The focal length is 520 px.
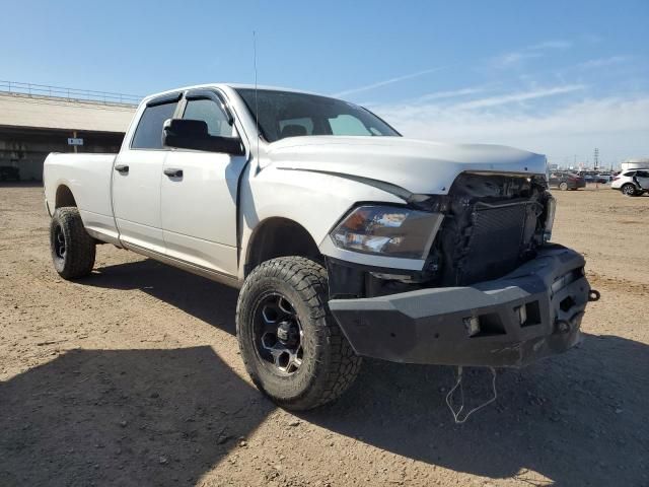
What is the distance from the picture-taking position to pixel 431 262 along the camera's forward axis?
8.44 feet

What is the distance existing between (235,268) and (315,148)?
3.41ft

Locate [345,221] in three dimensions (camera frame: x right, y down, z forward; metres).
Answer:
(0.11, -0.11, 2.61)

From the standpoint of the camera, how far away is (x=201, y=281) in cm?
604

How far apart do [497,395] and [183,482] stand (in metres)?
1.97

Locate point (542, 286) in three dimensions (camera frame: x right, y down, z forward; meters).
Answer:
(1.05, 0.21, 2.50)

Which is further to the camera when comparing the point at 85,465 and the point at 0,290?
the point at 0,290

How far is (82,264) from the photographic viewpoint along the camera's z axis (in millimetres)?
5910

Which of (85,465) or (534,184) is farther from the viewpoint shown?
(534,184)

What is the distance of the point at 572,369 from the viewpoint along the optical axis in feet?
12.0

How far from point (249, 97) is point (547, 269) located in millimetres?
2440

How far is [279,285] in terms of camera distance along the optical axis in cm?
291

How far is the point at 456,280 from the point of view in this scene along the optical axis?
2.60 m

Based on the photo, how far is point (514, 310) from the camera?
236cm

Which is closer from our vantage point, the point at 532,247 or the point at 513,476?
the point at 513,476

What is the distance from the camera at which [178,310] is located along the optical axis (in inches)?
195

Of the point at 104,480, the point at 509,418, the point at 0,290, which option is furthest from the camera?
the point at 0,290

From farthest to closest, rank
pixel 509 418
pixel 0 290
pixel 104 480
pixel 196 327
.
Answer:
pixel 0 290 → pixel 196 327 → pixel 509 418 → pixel 104 480

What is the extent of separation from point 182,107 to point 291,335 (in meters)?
2.43

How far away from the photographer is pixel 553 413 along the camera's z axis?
10.1ft

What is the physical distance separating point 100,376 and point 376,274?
6.90 ft

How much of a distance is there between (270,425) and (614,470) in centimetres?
177

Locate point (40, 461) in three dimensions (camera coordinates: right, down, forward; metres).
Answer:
(-1.38, 1.05, 2.49)
